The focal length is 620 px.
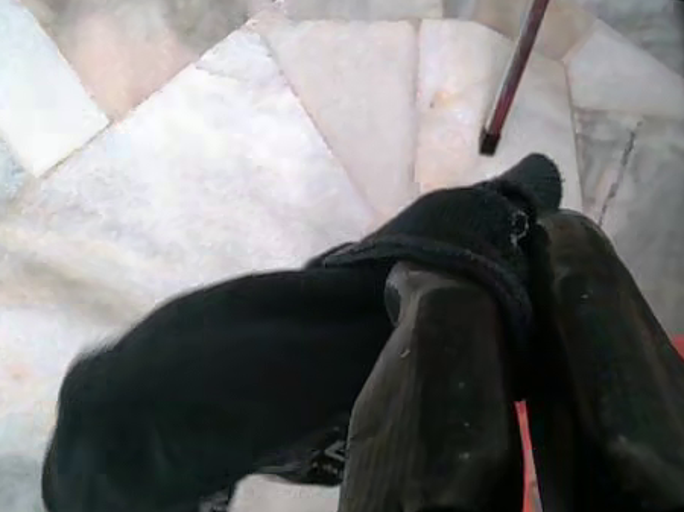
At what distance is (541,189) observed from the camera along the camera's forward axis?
107mm

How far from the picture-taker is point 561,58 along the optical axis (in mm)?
896

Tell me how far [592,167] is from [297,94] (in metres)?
0.42

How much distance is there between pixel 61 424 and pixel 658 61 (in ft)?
3.23

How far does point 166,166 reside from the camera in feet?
2.52

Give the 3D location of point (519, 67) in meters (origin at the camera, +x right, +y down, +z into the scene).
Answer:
(0.217, -0.230, 0.744)

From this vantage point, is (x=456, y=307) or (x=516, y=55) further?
(x=516, y=55)

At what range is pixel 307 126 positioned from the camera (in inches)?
31.74

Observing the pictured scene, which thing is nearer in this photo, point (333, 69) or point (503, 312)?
point (503, 312)

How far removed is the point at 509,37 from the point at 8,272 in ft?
2.36

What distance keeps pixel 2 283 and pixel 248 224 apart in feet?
0.89

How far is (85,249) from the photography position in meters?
0.73

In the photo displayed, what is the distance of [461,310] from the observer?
0.07 metres

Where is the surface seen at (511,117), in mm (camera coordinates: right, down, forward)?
(239, -194, 853)

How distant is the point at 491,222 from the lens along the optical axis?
8.9 cm

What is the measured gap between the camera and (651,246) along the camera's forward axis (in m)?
0.83

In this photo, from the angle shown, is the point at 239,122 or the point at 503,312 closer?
the point at 503,312
